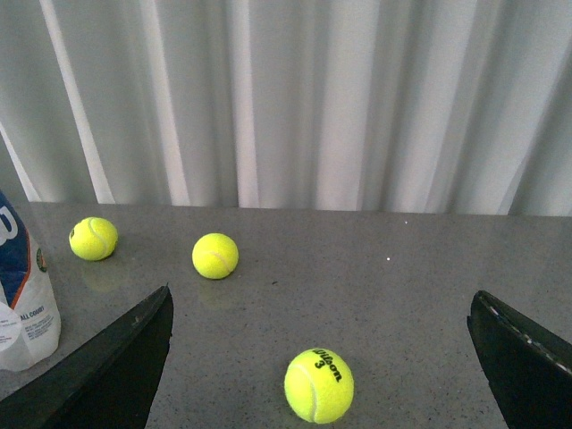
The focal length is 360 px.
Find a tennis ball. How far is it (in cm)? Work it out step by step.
Location: (318, 380)
Edge pixels: (284, 386), (353, 386)
Apparent size = 353 − 284 = 69 px
Real size ≈ 6.5 cm
Distance from the camera = focal length × real size / apparent size = 360 × 6.5 / 69 = 33.9 cm
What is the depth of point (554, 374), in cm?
7.1
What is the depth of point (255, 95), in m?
0.598
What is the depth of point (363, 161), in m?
0.687
